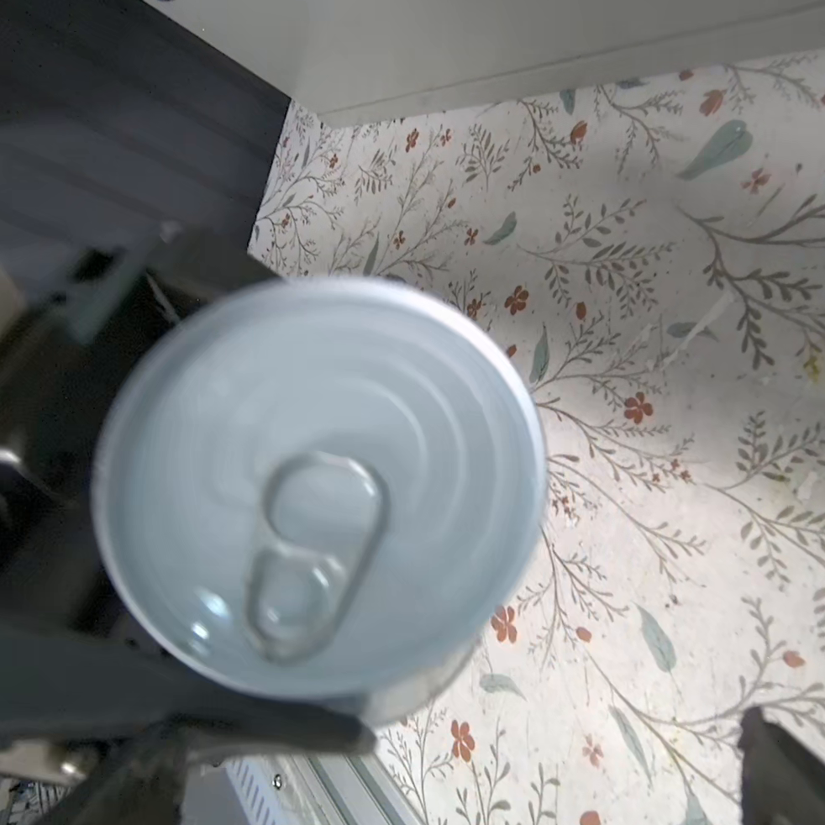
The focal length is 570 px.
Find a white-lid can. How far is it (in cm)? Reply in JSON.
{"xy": [319, 474], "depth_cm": 10.3}
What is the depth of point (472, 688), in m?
0.300
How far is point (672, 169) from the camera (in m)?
0.271
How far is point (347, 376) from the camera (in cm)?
11.0
